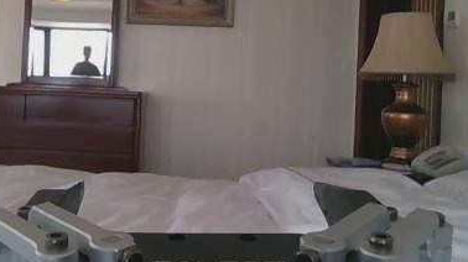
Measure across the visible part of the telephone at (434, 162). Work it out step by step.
Real size ≈ 20.3 cm
Edge pixels: (411, 168), (462, 155)
Apparent size = √((462 − 411)² + (168 − 155)²) = 53 px
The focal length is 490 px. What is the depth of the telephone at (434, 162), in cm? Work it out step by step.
Depth = focal length × real size / apparent size = 490 × 20.3 / 53 = 187.7 cm
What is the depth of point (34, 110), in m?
3.146
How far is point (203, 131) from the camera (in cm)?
362.8
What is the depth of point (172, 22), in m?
3.637
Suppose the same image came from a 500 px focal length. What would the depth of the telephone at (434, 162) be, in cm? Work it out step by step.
Depth = focal length × real size / apparent size = 500 × 20.3 / 53 = 191.5 cm
